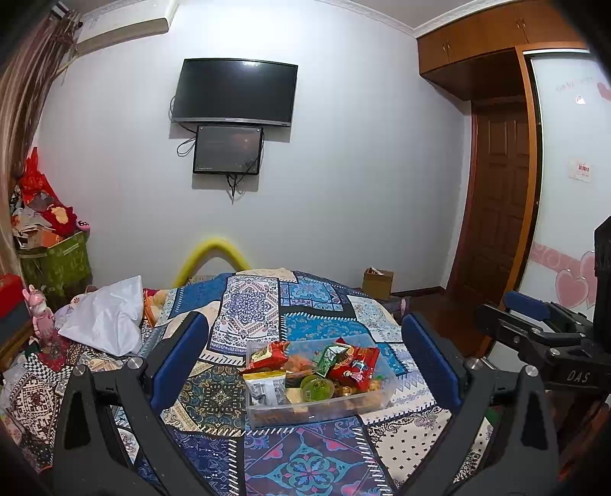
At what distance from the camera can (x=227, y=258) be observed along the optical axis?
4.730 feet

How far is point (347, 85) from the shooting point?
133.0 cm

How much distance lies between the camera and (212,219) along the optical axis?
1.36 metres

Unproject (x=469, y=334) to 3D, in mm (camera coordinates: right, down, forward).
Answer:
(1331, 717, 1477)

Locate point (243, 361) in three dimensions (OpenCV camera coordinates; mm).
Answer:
(-137, 252, 456)

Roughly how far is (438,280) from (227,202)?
2.09m

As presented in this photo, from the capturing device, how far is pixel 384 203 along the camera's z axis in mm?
1672

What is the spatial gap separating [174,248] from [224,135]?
2.496 ft

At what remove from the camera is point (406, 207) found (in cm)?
174.5

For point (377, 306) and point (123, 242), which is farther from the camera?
point (123, 242)

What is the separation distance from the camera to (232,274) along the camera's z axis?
0.75 meters

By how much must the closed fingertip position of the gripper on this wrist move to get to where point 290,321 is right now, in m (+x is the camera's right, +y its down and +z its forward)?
(-0.040, 0.159, 0.456)

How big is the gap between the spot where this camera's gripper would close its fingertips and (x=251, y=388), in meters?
0.26

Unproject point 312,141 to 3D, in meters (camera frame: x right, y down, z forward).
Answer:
(0.042, -0.670, 1.396)

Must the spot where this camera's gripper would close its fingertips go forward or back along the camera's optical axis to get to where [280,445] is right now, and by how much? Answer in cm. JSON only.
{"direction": "forward", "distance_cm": 13.2}

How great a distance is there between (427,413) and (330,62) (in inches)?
72.31

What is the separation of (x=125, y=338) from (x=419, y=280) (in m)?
2.24

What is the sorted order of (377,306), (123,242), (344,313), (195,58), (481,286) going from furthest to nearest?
(481,286), (123,242), (195,58), (377,306), (344,313)

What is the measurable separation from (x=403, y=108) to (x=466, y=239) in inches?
51.47

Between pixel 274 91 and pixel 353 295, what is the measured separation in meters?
1.21

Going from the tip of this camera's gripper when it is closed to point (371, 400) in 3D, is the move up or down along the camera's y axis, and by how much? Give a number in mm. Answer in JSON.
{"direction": "down", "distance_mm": 223}

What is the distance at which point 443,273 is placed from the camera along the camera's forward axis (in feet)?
6.94

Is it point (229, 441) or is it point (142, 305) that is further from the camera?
point (142, 305)

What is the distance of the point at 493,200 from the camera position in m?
1.52

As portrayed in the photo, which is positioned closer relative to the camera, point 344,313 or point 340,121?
point 344,313

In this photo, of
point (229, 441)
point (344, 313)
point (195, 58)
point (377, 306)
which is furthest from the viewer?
point (195, 58)

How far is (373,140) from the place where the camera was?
150.3 cm
